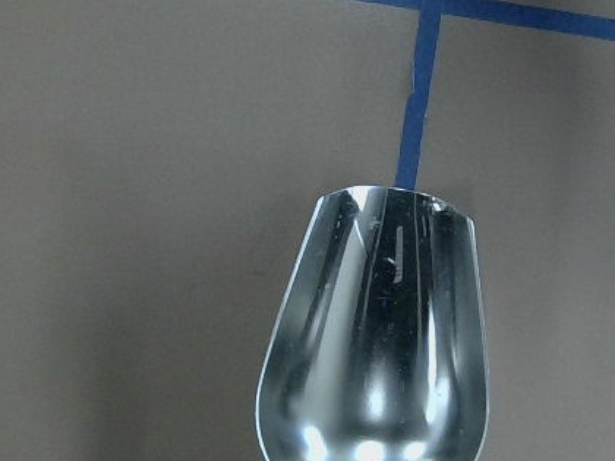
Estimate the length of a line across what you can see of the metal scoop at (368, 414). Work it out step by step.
Real size ≈ 10.4 cm
Endpoints: (255, 414), (488, 414)
Apparent size = 488 − 255 = 233 px
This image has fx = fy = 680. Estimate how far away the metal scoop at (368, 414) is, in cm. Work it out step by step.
Depth = focal length × real size / apparent size = 680 × 10.4 / 233 = 30.4 cm
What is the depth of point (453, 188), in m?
0.321
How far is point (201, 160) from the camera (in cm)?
31.8
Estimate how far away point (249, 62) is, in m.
0.317
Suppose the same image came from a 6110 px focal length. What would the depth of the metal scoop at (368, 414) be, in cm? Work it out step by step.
Depth = focal length × real size / apparent size = 6110 × 10.4 / 233 = 272.7 cm
